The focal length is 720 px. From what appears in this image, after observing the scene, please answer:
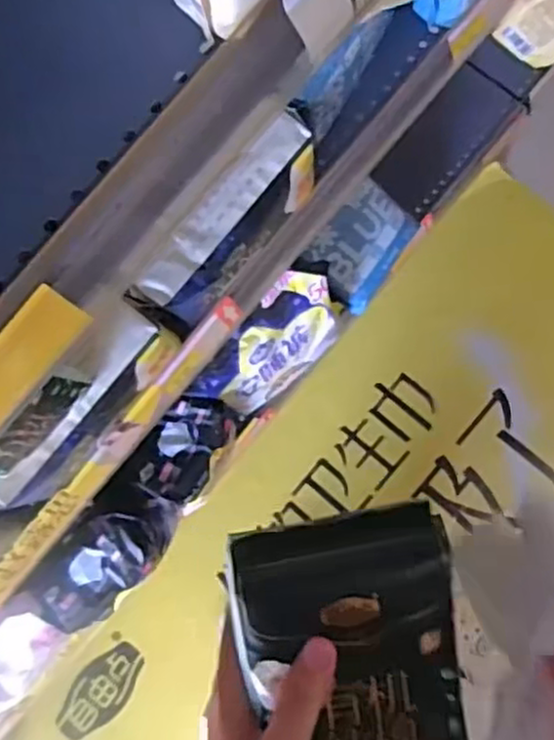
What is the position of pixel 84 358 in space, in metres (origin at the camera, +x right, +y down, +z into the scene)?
(-0.135, -0.008, 0.497)

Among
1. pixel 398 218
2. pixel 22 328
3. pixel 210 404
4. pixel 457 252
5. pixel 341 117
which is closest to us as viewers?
pixel 22 328

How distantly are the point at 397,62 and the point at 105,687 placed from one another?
919 millimetres

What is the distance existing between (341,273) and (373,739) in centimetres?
64.4

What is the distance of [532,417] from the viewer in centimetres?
109.9

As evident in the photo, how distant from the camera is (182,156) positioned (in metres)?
0.320

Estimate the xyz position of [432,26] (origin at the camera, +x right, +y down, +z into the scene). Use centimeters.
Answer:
(13.1, -29.0, 59.7)

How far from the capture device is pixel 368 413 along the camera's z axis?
43.70 inches

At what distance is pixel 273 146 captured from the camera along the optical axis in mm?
507

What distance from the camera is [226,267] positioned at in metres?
0.529

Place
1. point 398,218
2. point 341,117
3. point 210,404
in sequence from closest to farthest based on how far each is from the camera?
point 341,117 → point 210,404 → point 398,218

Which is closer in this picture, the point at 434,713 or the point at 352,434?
the point at 434,713

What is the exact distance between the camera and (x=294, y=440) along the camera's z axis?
1.110 meters

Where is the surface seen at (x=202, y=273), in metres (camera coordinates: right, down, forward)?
(-0.054, -0.070, 0.513)

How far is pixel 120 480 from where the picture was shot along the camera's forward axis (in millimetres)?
792

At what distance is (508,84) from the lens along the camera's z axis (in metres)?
0.969

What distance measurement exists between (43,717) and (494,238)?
96.7cm

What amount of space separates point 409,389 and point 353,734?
2.729 ft

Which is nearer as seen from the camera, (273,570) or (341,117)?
(273,570)

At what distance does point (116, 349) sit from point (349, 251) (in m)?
0.454

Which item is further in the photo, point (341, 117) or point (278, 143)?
point (341, 117)

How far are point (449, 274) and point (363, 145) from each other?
1.703ft

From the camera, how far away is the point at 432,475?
1106 millimetres
